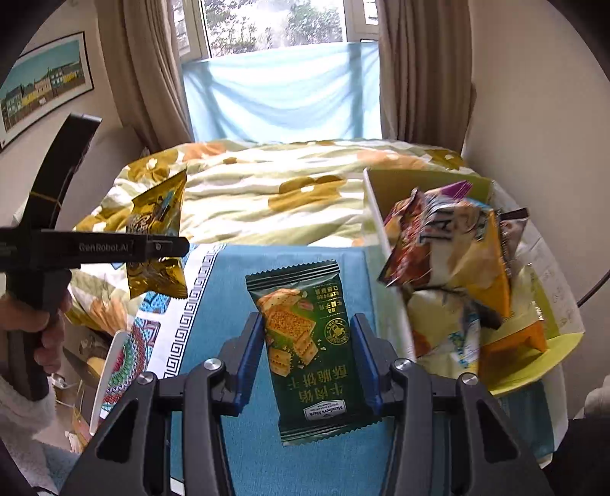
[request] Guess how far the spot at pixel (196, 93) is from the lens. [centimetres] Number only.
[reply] 113.6
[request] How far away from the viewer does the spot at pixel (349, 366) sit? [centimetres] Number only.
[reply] 10.5
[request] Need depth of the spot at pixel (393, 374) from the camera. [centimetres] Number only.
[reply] 7.3
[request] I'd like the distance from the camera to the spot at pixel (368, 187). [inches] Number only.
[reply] 10.5
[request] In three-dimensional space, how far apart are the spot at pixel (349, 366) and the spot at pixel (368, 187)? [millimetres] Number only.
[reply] 221
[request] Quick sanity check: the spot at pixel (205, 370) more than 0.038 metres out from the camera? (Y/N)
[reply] Y
